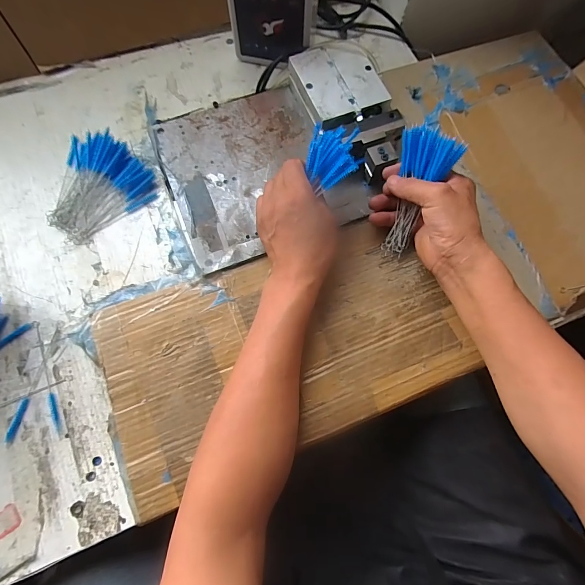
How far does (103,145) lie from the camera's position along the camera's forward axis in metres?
0.412

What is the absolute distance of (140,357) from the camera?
361 mm

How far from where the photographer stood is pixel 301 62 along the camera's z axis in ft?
1.404

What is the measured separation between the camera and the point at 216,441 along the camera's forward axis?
28.4cm

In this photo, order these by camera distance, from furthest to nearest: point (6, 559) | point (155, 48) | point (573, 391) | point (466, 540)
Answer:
point (155, 48) → point (466, 540) → point (6, 559) → point (573, 391)

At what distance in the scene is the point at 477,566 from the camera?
0.365 meters

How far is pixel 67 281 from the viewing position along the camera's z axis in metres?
0.388

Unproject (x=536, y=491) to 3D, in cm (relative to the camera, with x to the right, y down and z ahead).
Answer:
(28.3, 23.1, 38.4)

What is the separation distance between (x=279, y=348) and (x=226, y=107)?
0.349 metres

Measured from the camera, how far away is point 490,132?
1.525 feet

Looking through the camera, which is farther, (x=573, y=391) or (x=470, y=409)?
(x=470, y=409)

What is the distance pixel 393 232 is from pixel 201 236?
230 millimetres

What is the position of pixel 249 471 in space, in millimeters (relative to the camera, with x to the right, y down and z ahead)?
(-35, 148, 273)

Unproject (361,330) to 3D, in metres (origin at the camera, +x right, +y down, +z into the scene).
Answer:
(0.078, 0.043, 0.377)

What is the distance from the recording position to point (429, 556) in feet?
1.244

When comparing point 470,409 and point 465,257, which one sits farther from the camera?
point 470,409

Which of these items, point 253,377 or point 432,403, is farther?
point 432,403

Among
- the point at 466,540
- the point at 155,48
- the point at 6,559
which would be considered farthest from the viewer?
the point at 155,48

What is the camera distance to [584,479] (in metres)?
0.265

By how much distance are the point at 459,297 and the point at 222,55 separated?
48.1cm

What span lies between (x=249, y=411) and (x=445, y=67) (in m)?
0.557

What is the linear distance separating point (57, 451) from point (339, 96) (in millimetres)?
509

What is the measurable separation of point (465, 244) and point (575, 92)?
1.335 ft
